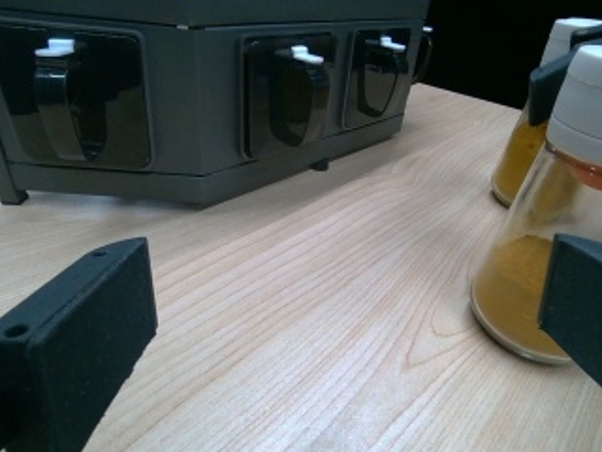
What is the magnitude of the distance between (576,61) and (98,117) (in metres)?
0.257

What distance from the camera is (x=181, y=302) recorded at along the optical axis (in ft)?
0.755

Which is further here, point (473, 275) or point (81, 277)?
point (473, 275)

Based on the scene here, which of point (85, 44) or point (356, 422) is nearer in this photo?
point (356, 422)

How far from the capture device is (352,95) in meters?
0.366

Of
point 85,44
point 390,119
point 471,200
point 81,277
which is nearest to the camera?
point 81,277

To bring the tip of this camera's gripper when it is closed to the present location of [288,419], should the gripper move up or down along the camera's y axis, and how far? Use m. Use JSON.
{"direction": "down", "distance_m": 0.077}

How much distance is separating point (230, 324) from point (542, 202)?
6.53 inches

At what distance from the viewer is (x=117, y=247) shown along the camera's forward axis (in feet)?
0.292

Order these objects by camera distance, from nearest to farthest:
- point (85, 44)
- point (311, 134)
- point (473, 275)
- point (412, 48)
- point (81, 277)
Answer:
1. point (81, 277)
2. point (85, 44)
3. point (473, 275)
4. point (311, 134)
5. point (412, 48)

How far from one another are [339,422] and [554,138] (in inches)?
6.20

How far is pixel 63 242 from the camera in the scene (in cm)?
26.5

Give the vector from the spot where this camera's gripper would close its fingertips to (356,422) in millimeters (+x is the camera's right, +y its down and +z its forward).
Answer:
(14, 79, 65)

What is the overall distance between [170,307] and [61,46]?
16.1 centimetres

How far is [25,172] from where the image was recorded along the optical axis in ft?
0.919

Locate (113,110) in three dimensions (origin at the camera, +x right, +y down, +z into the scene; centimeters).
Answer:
(-11.8, -7.3, 25.7)

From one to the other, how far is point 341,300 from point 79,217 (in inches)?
7.61

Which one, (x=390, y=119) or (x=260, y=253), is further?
(x=390, y=119)

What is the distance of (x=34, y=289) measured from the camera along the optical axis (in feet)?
0.736

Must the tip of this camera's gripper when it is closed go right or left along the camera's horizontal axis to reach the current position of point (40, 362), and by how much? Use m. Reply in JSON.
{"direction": "left", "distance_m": 0.047}

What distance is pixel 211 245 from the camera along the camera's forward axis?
0.903 feet

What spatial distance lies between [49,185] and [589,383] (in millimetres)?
351

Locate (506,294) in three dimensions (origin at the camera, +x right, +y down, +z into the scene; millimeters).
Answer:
(106, 35, 208)

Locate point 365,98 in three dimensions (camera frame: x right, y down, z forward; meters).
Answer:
(0.060, -0.117, 0.376)

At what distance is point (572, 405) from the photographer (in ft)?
0.634

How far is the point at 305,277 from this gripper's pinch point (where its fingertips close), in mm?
145

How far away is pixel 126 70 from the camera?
24.5 cm
